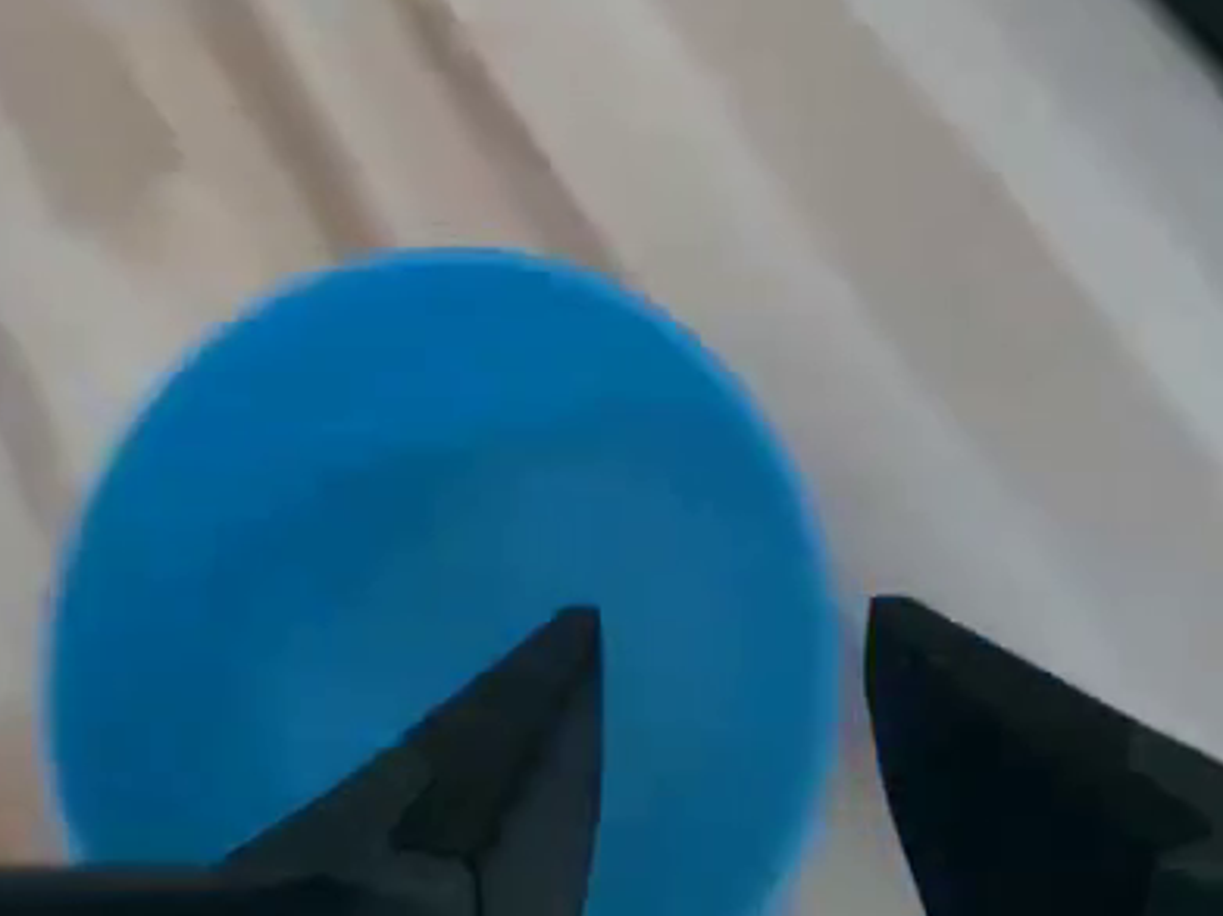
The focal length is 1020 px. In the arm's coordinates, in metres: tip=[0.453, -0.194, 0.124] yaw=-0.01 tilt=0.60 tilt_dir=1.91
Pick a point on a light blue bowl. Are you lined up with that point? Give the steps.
Light blue bowl: at (451, 451)
Where the gripper would land if it went straight down: (796, 670)
Offset right in the picture ~ -0.084 m
Offset up in the picture ~ 0.052 m
Picture right, in the arm's axes = (cos(yaw), sin(yaw)) = (cos(-0.01), sin(-0.01)) = (1.000, -0.010)
Picture up, in the arm's axes = (-sin(yaw), cos(yaw)) = (0.010, 1.000)
Move = offset right * picture right + offset up * picture up = -0.084 * (1.000, -0.010) + 0.052 * (0.010, 1.000) = (-0.083, 0.053) m
Goal = tip + move = (0.453, -0.194) + (-0.083, 0.053) = (0.370, -0.141) m
Distance to move = sqrt((-0.083)**2 + 0.053**2) = 0.098 m
Lined up (within 0.02 m)? 0.098 >= 0.02, so no
